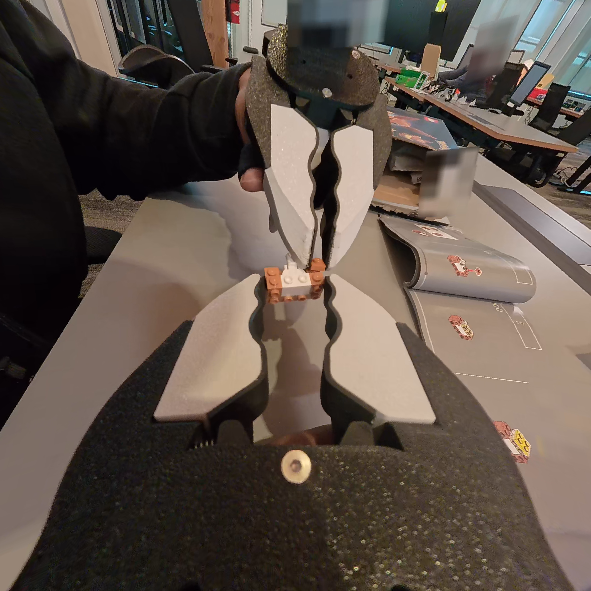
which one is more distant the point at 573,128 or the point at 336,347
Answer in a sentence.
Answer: The point at 573,128 is further away.
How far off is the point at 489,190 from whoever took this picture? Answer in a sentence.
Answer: The depth is 52.2 cm.
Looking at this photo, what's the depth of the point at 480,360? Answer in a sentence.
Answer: Its depth is about 21.8 cm.
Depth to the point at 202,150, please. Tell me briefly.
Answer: Maybe 23.4 cm.
